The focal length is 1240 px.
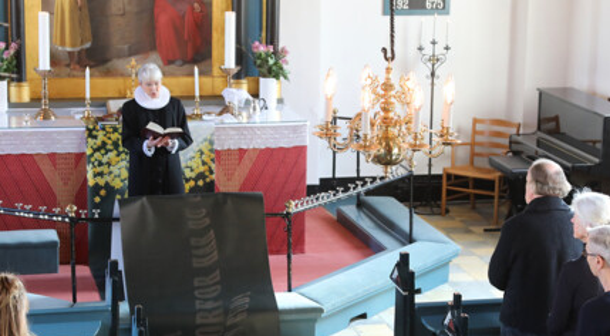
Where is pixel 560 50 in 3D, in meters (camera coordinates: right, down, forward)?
(2.81, -1.29, 13.65)

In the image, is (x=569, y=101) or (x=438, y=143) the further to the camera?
(x=569, y=101)

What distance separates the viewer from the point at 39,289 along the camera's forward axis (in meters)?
9.72

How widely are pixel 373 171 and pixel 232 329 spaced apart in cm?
520

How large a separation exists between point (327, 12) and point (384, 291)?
431 centimetres

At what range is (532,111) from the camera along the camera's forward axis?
44.8 ft

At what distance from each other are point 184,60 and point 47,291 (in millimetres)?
3232

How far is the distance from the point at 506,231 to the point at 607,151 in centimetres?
617

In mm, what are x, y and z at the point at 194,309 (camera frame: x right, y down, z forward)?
(-755, 963, 8419)

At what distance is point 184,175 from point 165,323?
2.16 meters

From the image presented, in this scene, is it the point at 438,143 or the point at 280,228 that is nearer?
the point at 438,143

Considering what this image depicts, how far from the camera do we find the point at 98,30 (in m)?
11.8

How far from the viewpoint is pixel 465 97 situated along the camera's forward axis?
13602mm

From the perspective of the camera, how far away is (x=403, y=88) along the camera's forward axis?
6.65 meters

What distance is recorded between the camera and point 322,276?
9.97 metres

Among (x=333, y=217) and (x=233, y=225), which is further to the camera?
(x=333, y=217)

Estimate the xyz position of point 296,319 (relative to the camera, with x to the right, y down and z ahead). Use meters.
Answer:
(-0.06, 1.08, 8.84)

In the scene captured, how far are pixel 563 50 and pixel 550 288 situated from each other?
815cm

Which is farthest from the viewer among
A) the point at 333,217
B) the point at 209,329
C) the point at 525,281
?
the point at 333,217

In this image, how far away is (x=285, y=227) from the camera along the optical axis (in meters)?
11.1

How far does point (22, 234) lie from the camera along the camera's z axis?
996 cm

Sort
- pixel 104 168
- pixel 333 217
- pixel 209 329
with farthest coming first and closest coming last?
pixel 333 217
pixel 104 168
pixel 209 329

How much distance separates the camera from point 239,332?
8.56 meters
